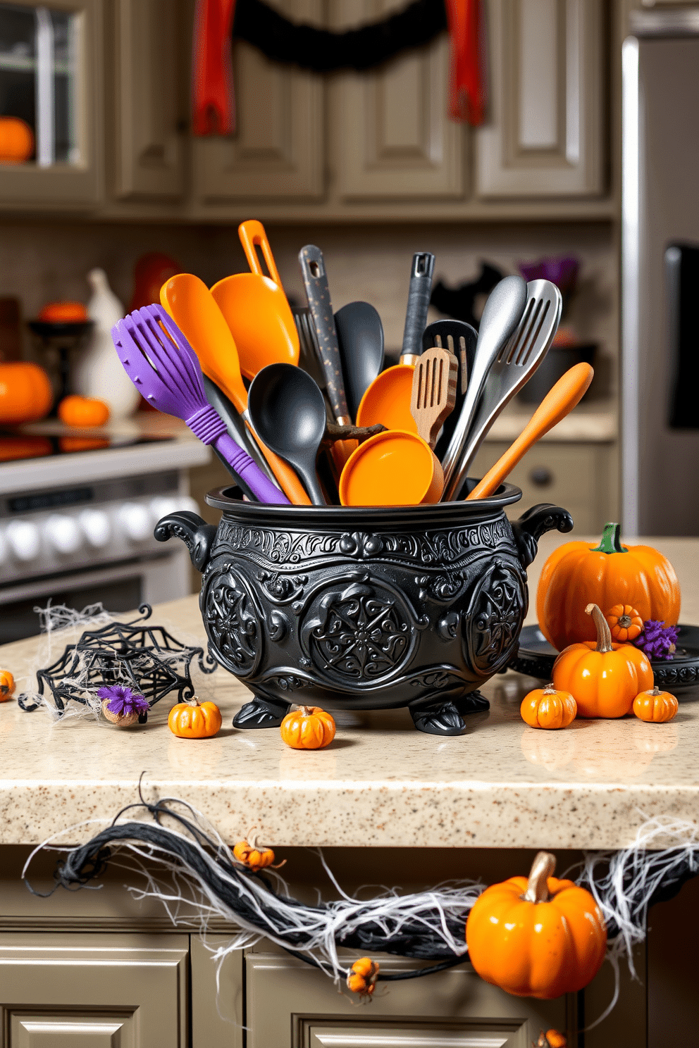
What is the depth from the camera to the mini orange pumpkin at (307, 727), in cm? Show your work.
Edges: (280, 727), (335, 727)
Real size parallel to the image plane ≈ 3.7 cm
Apparent size = 335 - 280 = 55 px
Focal length ≈ 2640 px
Distance from the camera = focal length × real size / apparent size = 2640 × 3.7 / 55 = 177.6 cm
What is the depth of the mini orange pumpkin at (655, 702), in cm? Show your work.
Edges: (632, 704), (678, 704)
Real size parallel to the image plane ≈ 3.2 cm
Apparent size = 678 - 632 = 46 px
Distance from the camera = focal length × real size / apparent size = 2640 × 3.2 / 46 = 183.7 cm
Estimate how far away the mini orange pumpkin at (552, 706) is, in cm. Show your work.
Edges: (520, 706), (577, 706)
Real size parallel to the image plane ≈ 3.9 cm
Apparent size = 577 - 520 = 57 px
Distance from the camera = focal length × real size / apparent size = 2640 × 3.9 / 57 = 180.6 cm
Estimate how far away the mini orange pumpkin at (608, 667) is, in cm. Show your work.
Edges: (584, 612), (653, 685)
Real size parallel to the image plane ≈ 7.0 cm
Apparent size = √((653 - 584)² + (685 - 612)²) = 100 px
Distance from the camera = focal length × real size / apparent size = 2640 × 7.0 / 100 = 184.8 cm
